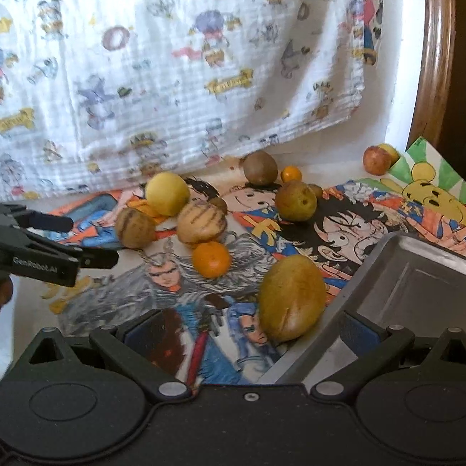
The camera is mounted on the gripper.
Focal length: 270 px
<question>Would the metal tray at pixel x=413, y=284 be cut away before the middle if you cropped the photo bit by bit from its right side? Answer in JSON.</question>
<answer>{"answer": "yes"}</answer>
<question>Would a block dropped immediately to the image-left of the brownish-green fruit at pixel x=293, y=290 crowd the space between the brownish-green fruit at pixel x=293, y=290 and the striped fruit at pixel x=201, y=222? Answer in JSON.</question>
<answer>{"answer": "yes"}</answer>
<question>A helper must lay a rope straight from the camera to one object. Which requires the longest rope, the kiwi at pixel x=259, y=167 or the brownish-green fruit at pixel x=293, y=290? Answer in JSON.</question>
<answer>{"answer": "the kiwi"}</answer>
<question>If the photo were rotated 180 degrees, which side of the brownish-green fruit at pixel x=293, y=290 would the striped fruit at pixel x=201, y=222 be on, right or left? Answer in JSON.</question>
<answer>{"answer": "right"}</answer>
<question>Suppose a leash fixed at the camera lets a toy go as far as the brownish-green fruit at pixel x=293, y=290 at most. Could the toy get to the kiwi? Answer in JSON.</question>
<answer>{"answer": "no"}</answer>
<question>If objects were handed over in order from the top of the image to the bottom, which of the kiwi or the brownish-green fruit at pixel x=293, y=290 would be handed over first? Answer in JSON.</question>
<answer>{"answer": "the kiwi"}</answer>
